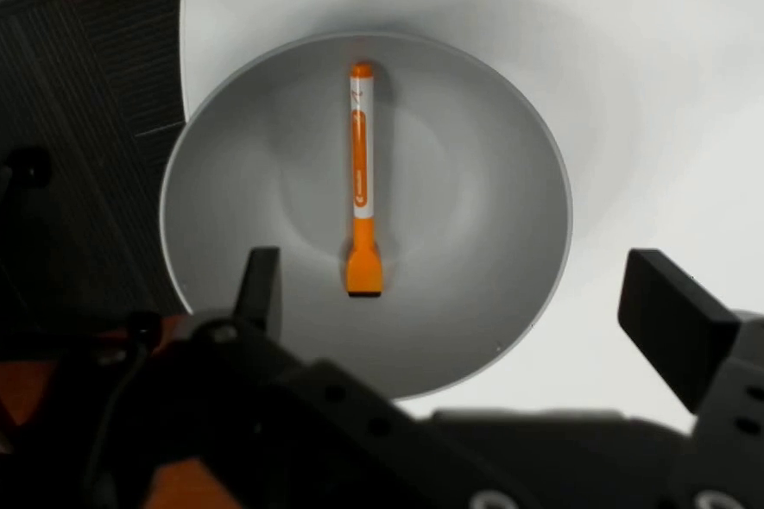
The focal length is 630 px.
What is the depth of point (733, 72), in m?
0.295
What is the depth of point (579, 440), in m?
0.091
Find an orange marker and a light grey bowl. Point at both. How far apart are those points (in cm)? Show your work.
Orange marker: at (363, 164), depth ≈ 30.9 cm
Light grey bowl: at (489, 216), depth ≈ 31.4 cm
Difference in the image plane ≈ 6.8 cm
Depth difference = 31.4 - 30.9 = 0.5 cm
Straight-line distance = sqrt(difference in the image plane^2 + depth difference^2) = sqrt(6.8^2 + 0.5^2) = 6.8 cm
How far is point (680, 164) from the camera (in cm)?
31.4
